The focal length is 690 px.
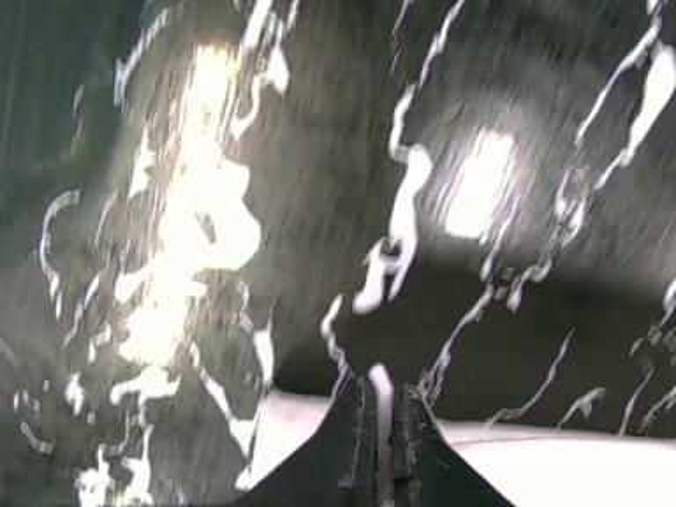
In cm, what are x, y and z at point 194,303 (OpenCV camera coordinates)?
(-4.4, 1.6, 21.7)

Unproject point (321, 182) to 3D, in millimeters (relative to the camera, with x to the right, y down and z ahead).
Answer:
(-4, -20, 203)

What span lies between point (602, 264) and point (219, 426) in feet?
0.446

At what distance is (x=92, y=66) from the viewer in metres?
0.196

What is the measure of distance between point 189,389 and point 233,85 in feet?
0.321

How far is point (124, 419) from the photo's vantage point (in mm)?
231

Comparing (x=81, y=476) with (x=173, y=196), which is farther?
(x=81, y=476)

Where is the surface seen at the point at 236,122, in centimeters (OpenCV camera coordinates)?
(-2.8, -3.6, 19.9)

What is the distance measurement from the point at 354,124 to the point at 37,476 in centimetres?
16.3

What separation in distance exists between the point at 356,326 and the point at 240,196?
5.3 cm

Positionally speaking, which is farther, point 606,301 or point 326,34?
point 606,301

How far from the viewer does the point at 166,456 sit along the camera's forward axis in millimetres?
235

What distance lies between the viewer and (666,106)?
0.191 meters

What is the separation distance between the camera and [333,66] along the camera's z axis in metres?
0.193

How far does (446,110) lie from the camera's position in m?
0.195

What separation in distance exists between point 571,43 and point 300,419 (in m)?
0.142

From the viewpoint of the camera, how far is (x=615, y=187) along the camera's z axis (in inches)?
7.83

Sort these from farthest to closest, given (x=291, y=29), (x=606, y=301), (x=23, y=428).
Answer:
(x=23, y=428) > (x=606, y=301) > (x=291, y=29)

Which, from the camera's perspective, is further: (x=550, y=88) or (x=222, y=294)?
(x=222, y=294)

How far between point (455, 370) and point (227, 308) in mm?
75

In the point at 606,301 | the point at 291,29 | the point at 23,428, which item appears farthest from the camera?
the point at 23,428

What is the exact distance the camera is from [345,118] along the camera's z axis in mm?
197

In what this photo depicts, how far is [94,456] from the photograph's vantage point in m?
0.237
